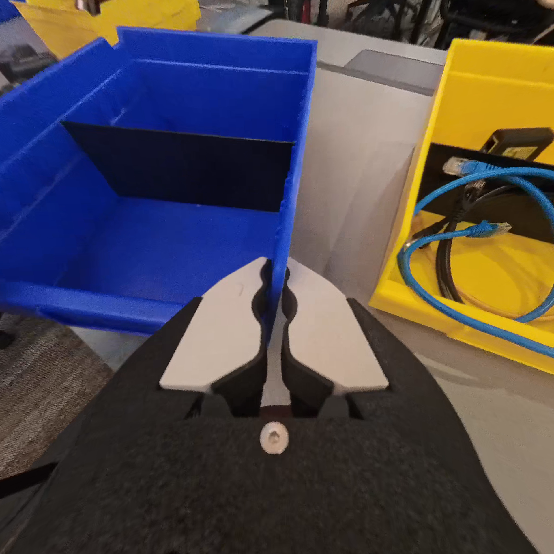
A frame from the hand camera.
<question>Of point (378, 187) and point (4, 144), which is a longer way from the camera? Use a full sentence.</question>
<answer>Of the pair point (378, 187) and point (4, 144), the one farther out is point (378, 187).</answer>
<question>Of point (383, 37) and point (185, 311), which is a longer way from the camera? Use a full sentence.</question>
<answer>Of the pair point (383, 37) and point (185, 311), the one farther out is point (383, 37).</answer>
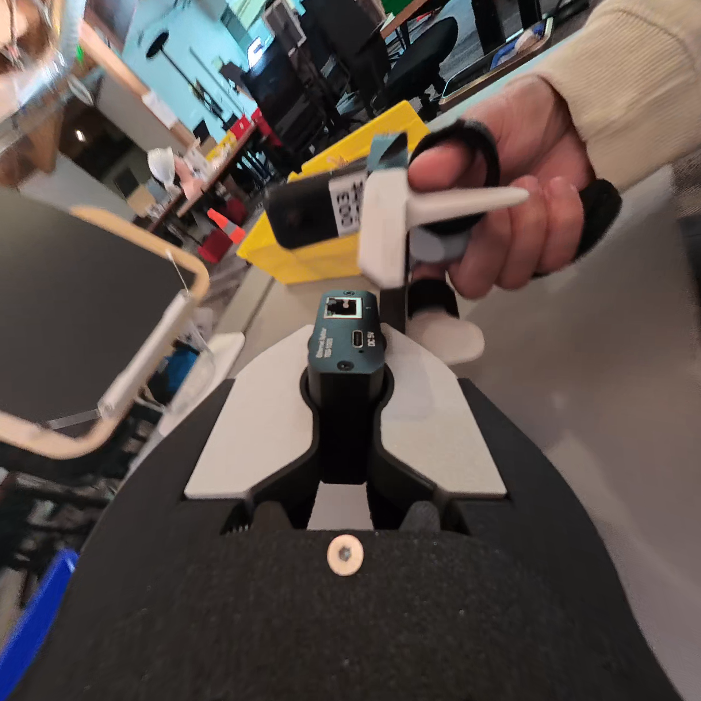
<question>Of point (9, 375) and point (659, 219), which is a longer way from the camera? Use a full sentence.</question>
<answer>Of the pair point (9, 375) and point (659, 219), the one farther out is point (9, 375).</answer>
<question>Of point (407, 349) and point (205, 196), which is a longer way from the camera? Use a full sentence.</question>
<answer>Of the pair point (407, 349) and point (205, 196), the one farther out is point (205, 196).</answer>
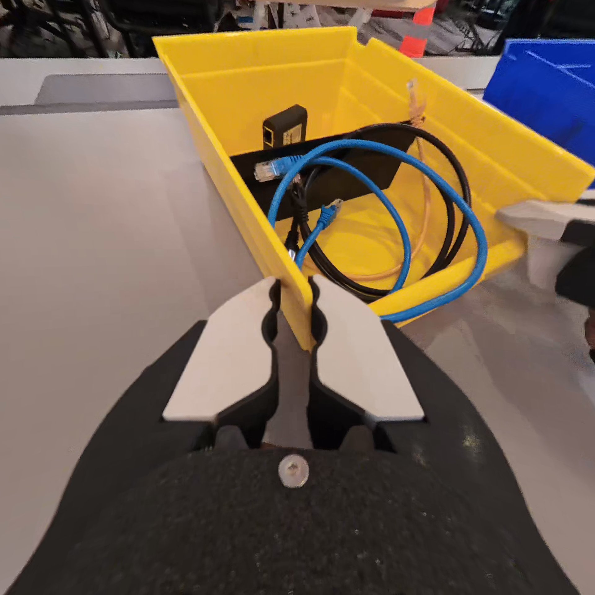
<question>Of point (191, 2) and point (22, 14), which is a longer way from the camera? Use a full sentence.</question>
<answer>Of the pair point (191, 2) and point (22, 14), the one farther out is point (22, 14).</answer>
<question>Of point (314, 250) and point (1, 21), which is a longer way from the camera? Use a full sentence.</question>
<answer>Of the pair point (314, 250) and point (1, 21), the one farther out is point (1, 21).</answer>
